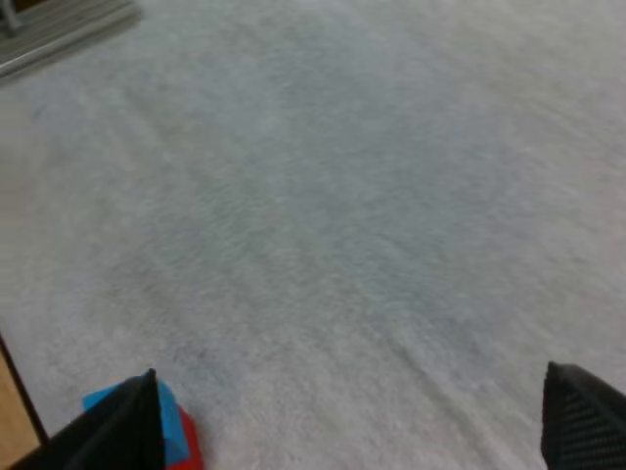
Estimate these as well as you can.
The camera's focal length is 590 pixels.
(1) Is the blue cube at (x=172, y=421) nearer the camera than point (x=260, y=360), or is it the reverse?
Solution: the blue cube at (x=172, y=421)
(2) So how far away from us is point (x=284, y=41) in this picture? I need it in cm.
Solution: around 60.0 centimetres
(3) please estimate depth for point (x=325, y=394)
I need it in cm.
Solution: around 39.1 centimetres
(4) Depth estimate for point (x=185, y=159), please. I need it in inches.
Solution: around 20.5 inches
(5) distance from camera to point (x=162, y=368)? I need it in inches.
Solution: around 16.2 inches
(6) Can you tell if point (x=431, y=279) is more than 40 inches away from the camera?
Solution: no
